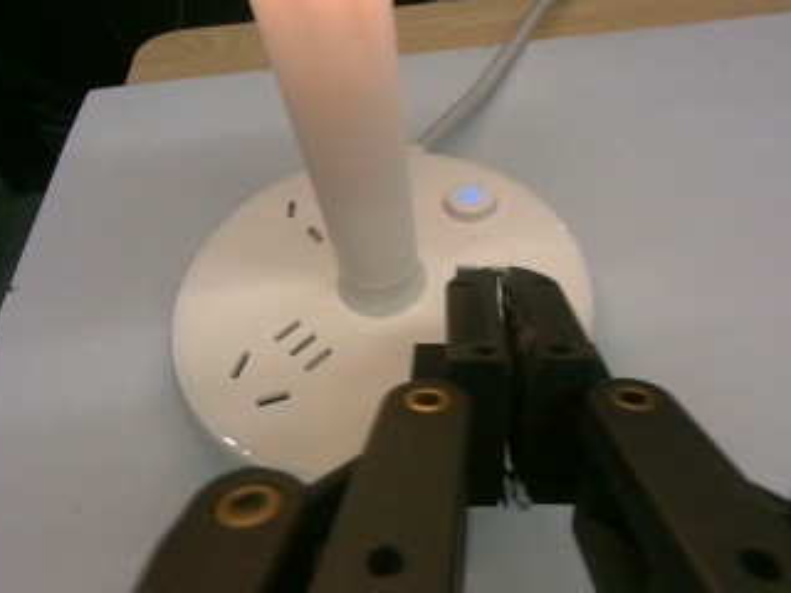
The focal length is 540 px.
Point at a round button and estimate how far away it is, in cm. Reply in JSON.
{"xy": [470, 201], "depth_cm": 16.5}
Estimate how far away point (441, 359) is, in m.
0.09
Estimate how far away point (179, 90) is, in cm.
26.8
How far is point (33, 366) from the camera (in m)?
0.17
